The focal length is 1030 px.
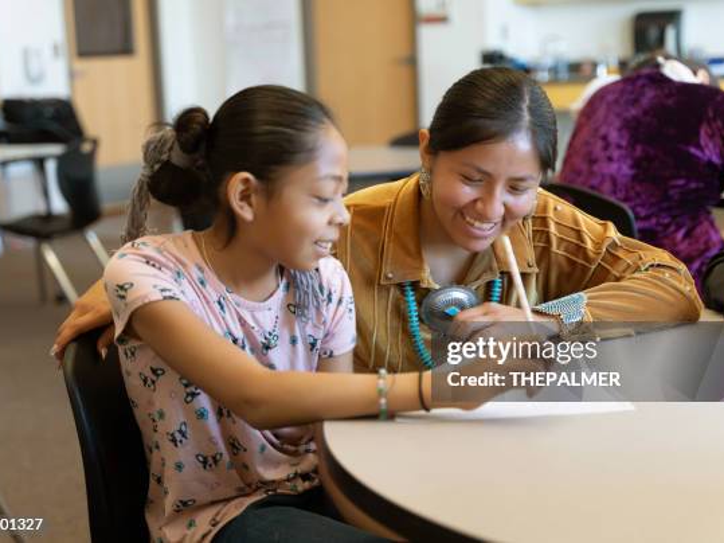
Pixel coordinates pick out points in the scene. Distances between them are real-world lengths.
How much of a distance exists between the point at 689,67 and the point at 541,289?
1295mm

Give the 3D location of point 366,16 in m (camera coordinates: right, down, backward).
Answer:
(0.03, -1.88, -7.62)

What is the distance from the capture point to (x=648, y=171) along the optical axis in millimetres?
2531

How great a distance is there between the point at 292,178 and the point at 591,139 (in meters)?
1.56

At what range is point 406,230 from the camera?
151 centimetres

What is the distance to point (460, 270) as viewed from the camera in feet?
5.04

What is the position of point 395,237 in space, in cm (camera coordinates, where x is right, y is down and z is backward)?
(5, -5, -150)

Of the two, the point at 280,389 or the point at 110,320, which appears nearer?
the point at 280,389

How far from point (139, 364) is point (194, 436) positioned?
12 centimetres

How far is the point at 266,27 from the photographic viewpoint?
27.3 ft

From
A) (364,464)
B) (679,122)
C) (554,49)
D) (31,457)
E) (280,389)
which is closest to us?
(364,464)

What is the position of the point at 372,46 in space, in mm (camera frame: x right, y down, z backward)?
(79, -1665, -7629)

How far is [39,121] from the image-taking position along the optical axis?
6.79m

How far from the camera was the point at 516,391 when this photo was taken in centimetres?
103

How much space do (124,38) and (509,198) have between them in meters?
7.44

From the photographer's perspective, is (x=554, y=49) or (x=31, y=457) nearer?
(x=31, y=457)

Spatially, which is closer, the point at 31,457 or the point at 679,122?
the point at 679,122

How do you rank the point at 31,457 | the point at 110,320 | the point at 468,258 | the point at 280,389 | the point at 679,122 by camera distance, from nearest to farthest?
the point at 280,389 < the point at 110,320 < the point at 468,258 < the point at 679,122 < the point at 31,457

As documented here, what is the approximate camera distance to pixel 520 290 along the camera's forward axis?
1.21m

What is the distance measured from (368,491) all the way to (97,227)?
262 inches

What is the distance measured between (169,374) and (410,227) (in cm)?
43

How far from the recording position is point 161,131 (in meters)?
1.41

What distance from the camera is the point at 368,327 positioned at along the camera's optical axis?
1.48m
